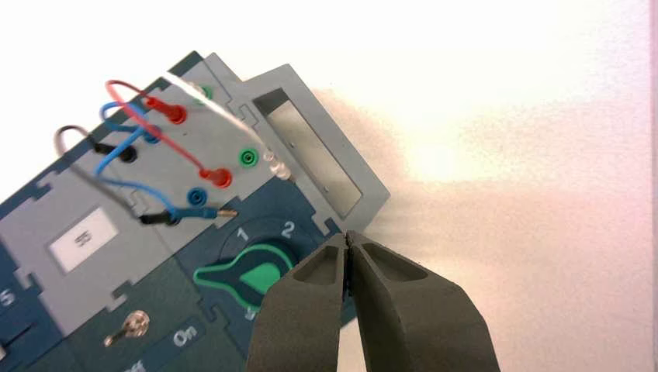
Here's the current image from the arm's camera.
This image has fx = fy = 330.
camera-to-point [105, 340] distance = 23.0 cm
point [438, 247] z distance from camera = 29.9 cm
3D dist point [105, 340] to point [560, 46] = 44.5 cm
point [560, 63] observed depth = 29.8 cm
